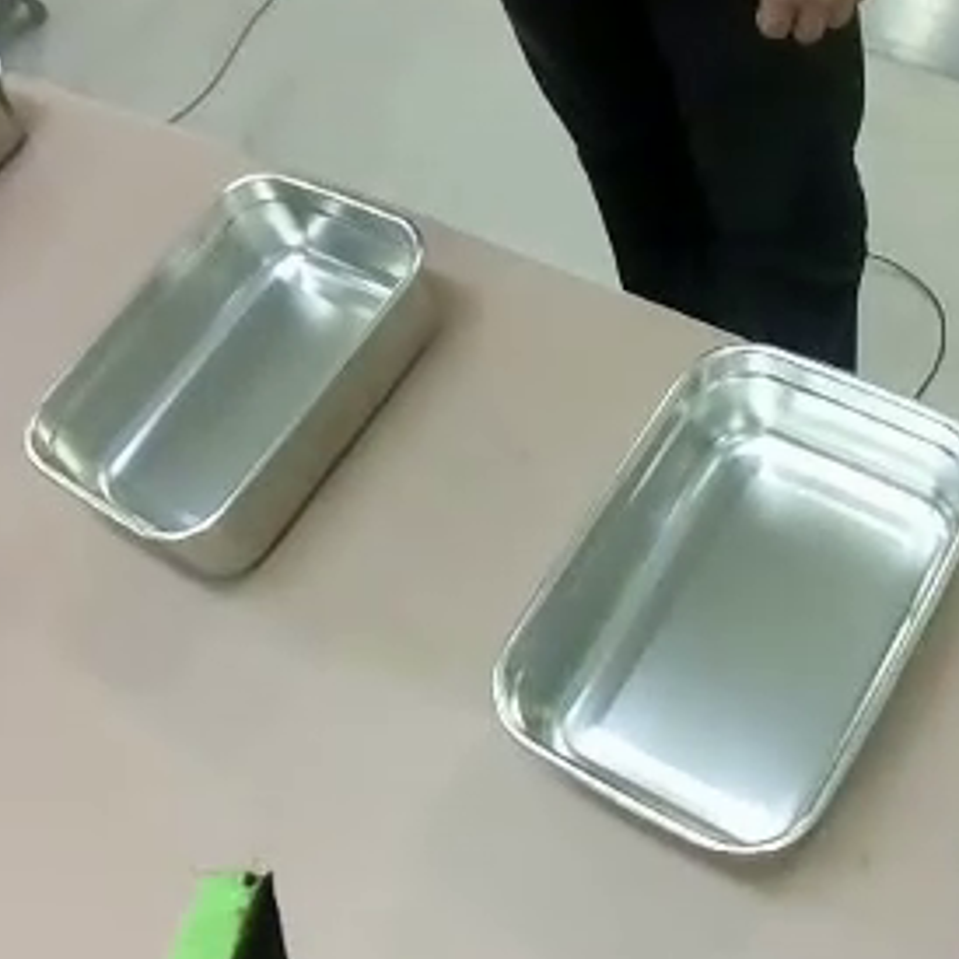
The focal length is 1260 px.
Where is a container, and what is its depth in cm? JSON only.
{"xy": [260, 348], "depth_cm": 60.6}
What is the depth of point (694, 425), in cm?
49.8
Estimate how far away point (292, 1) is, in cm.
223.2
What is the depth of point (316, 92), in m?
2.08
